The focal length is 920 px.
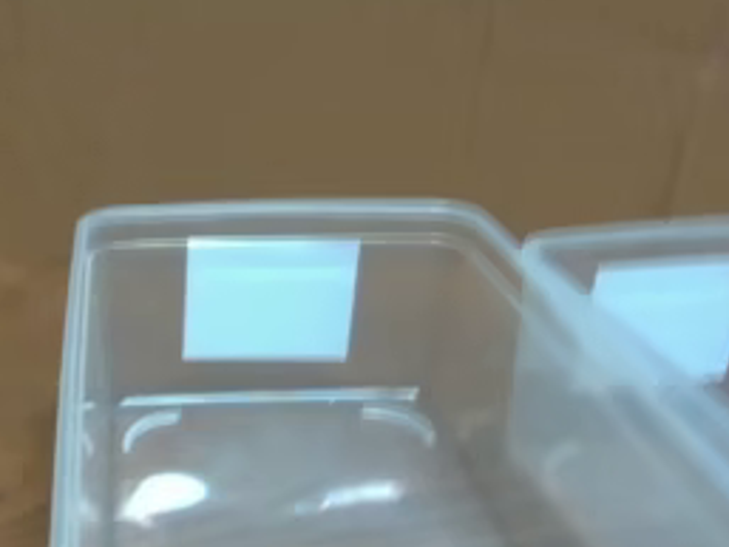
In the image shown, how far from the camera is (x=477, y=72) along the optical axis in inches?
24.19

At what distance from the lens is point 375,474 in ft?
1.369

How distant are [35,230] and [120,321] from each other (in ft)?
0.641

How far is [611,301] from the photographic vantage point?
45.0 centimetres

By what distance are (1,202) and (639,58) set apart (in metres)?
0.414

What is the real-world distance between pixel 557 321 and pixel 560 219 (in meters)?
0.323

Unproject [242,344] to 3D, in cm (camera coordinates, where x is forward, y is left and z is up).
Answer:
(45.1, 6.0, -3.5)

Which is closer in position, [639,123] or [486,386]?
[486,386]

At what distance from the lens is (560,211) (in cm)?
67.1

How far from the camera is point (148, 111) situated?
572 mm

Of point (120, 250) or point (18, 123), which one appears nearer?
point (120, 250)

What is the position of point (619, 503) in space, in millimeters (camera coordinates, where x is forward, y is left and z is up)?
(328, -83, -78)

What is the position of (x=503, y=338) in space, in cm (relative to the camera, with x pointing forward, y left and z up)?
(41.4, -5.7, -2.9)

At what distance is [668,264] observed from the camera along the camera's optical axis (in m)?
0.451

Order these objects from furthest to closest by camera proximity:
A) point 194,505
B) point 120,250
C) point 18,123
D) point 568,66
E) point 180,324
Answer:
point 568,66, point 18,123, point 180,324, point 120,250, point 194,505

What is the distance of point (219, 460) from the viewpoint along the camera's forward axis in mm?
411

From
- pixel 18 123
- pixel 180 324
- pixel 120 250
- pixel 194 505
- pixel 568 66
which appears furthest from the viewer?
pixel 568 66

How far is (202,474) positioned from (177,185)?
0.821 ft

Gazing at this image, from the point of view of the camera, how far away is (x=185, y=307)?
0.433 metres

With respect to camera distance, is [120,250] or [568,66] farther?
[568,66]

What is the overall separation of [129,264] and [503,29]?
0.306 m

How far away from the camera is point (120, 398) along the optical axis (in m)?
0.446

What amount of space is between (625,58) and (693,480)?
40.7 cm
